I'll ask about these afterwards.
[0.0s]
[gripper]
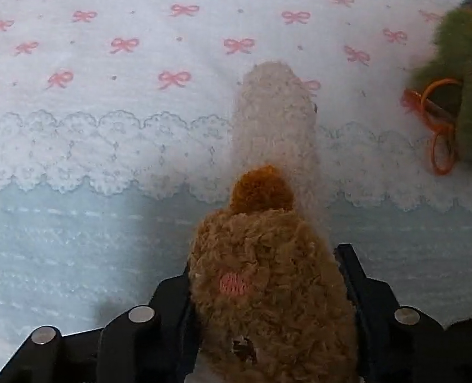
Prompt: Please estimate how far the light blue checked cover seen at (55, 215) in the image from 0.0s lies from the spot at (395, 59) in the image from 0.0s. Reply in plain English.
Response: 0.19 metres or so.

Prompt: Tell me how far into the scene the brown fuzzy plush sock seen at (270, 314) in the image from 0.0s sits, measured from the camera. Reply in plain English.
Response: The brown fuzzy plush sock seen at (270, 314) in the image from 0.0s sits about 0.08 metres away.

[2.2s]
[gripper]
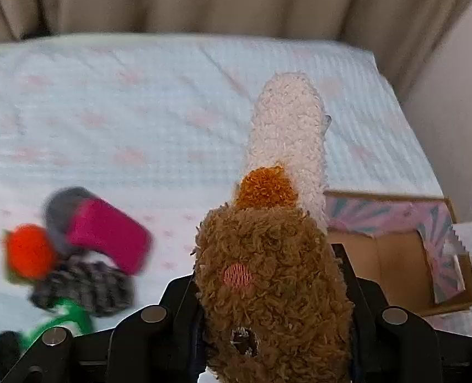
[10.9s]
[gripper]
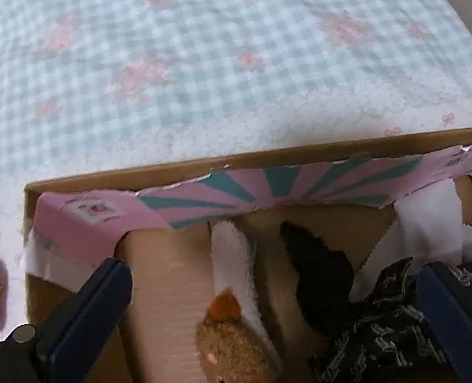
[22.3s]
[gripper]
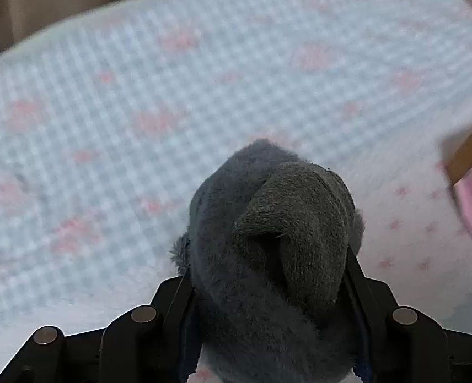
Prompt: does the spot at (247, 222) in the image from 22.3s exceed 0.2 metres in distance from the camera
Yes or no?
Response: No

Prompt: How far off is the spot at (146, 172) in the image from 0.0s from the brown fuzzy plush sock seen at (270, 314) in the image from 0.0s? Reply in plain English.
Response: About 0.09 metres, straight-line.

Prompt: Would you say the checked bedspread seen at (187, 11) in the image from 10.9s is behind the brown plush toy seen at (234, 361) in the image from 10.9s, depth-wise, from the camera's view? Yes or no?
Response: Yes

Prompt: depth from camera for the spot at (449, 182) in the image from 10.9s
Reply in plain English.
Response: 0.22 metres or so.

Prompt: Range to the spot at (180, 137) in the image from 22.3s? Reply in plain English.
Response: Roughly 0.34 metres.

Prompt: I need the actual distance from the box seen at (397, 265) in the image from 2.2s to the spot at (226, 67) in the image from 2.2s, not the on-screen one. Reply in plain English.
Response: Roughly 0.48 metres in a straight line.

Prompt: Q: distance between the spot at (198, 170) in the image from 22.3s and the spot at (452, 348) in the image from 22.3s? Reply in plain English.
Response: Close to 0.28 metres.

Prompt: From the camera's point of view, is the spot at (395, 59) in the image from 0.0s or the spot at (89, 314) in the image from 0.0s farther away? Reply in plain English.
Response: The more distant is the spot at (395, 59) in the image from 0.0s.

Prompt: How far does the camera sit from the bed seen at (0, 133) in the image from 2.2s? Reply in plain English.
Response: 0.53 metres, roughly.

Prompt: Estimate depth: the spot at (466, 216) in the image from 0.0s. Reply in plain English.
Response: Roughly 0.14 metres.

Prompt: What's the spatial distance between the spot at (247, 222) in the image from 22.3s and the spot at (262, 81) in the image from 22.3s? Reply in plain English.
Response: Estimated: 0.31 metres.

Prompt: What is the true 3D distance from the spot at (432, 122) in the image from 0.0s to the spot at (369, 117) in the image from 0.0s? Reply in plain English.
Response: roughly 0.04 metres

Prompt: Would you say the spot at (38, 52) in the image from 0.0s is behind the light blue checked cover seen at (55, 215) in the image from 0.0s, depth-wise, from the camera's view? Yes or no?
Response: Yes

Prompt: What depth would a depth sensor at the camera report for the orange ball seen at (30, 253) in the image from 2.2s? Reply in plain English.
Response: 0.40 metres, roughly.

